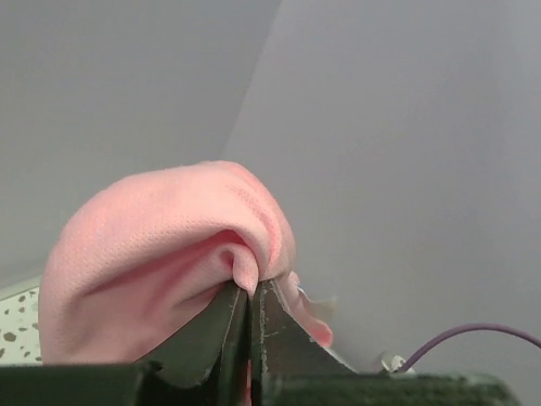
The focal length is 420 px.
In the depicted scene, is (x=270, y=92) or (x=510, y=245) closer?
(x=510, y=245)

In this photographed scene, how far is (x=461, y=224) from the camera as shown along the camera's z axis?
2.297ft

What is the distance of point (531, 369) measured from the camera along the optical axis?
0.681 m

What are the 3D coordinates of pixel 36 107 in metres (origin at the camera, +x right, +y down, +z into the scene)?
(-0.303, -0.123, 0.549)

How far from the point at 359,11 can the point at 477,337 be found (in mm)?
601

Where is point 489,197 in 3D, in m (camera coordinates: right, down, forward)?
(0.349, -0.009, 0.666)

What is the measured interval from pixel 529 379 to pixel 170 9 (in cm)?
81.9

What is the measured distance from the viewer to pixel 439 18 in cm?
65.3

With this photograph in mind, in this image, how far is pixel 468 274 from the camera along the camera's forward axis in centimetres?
70.9

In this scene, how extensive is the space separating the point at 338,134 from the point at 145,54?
1.205 feet

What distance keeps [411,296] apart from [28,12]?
2.373ft

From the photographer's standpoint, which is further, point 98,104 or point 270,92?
point 270,92

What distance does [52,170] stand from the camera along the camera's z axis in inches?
24.76

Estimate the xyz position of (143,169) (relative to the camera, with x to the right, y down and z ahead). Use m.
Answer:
(-0.236, -0.062, 0.790)

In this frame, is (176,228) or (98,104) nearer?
(176,228)

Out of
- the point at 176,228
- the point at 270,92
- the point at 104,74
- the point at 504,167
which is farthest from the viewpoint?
the point at 270,92

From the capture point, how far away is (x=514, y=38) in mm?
600

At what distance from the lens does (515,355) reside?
27.22 inches

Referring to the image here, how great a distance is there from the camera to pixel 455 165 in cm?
68.6

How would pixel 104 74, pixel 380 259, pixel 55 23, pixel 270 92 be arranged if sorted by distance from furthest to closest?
pixel 270 92 > pixel 380 259 > pixel 104 74 > pixel 55 23

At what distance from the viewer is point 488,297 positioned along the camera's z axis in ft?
2.287

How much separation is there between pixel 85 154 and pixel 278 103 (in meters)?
0.388

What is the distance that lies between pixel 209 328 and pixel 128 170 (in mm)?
712
